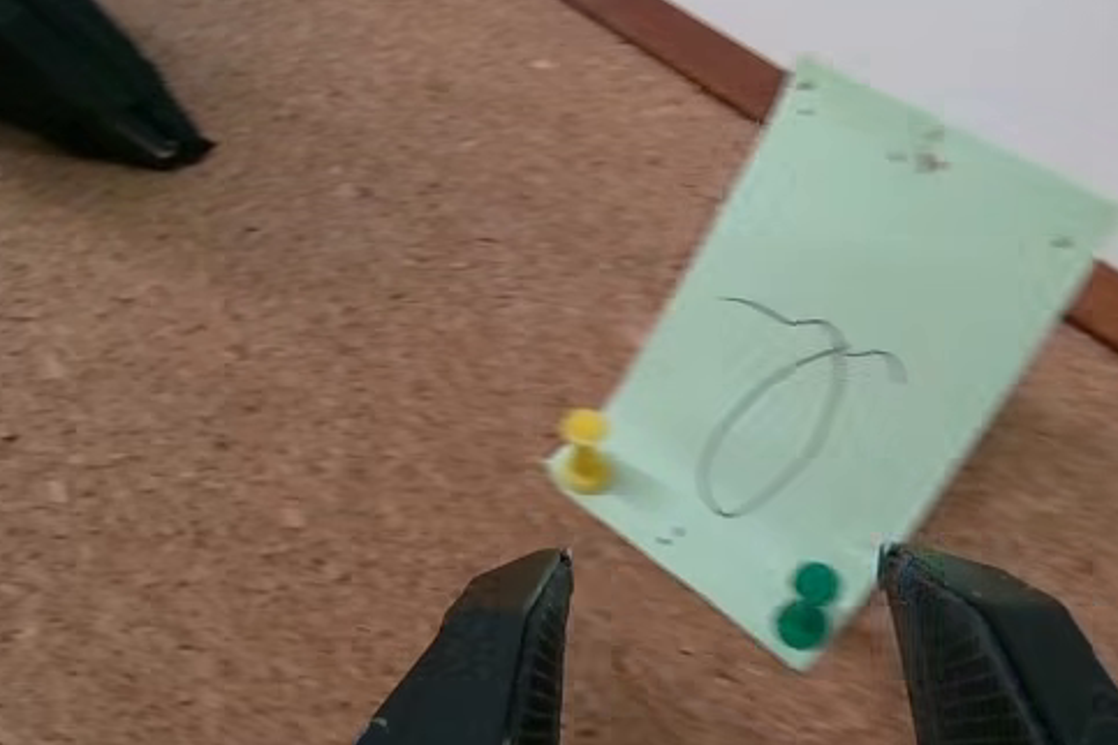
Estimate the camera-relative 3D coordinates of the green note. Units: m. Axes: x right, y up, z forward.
(0.035, 0.031, 0.132)

